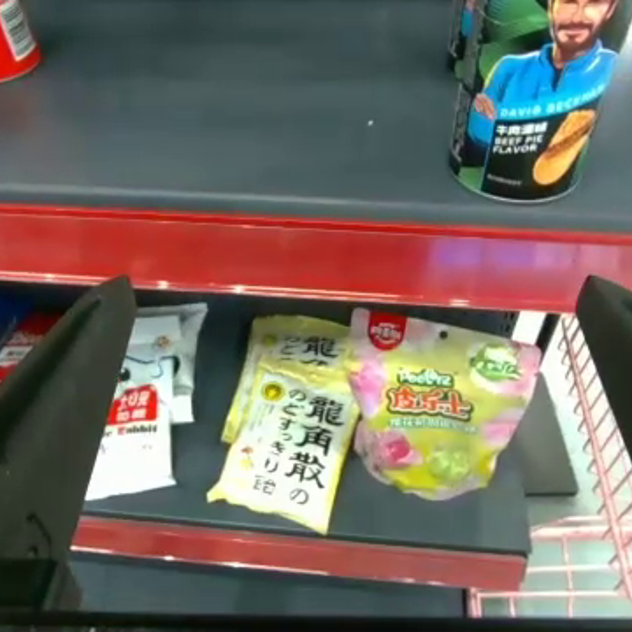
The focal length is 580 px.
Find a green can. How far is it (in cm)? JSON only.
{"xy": [546, 43], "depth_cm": 22.0}
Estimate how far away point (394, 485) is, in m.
0.62
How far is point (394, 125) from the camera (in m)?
0.33
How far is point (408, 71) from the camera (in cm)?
37.8
